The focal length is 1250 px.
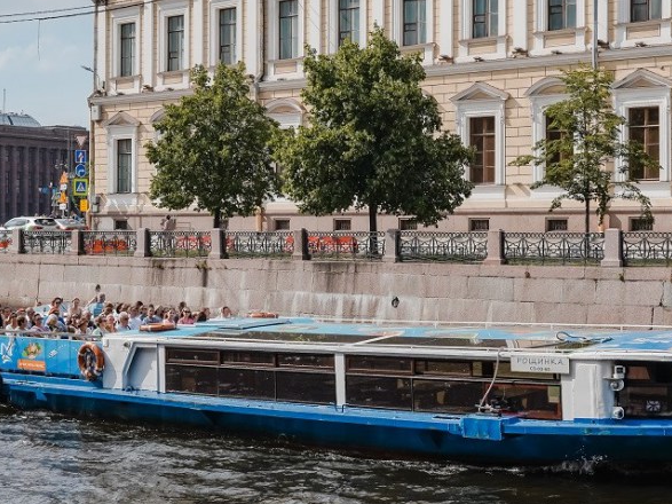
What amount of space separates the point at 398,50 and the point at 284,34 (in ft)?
27.9

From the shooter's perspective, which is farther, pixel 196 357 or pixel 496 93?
pixel 496 93

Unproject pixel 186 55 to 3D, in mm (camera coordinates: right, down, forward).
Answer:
(-5280, -6915, 43958)

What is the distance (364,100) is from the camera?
1236 inches

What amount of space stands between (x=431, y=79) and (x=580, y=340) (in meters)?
21.9

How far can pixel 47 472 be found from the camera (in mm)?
17219

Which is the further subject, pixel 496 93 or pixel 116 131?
pixel 116 131

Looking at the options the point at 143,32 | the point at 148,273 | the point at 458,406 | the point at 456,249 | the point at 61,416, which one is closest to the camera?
the point at 458,406

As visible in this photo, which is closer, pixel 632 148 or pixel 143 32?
pixel 632 148

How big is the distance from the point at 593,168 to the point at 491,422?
15629 mm

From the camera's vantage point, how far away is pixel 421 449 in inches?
667

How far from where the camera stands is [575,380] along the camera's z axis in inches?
621

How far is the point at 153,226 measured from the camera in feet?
146

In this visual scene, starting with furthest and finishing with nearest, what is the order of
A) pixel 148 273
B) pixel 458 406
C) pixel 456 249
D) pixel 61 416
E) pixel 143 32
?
pixel 143 32 > pixel 148 273 > pixel 456 249 > pixel 61 416 > pixel 458 406

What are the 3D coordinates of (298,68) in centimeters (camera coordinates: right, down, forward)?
(-123, -600, 4074)

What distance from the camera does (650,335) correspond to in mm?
17129

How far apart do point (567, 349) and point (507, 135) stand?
2058 cm

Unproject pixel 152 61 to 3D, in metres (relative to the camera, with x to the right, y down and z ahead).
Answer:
(-6.58, -6.85, 44.88)

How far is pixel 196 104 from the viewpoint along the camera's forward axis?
119ft

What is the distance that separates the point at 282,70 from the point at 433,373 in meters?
25.8

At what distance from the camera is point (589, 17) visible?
3439 cm

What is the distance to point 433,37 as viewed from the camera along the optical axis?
37.8 metres

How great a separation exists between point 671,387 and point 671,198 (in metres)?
18.5
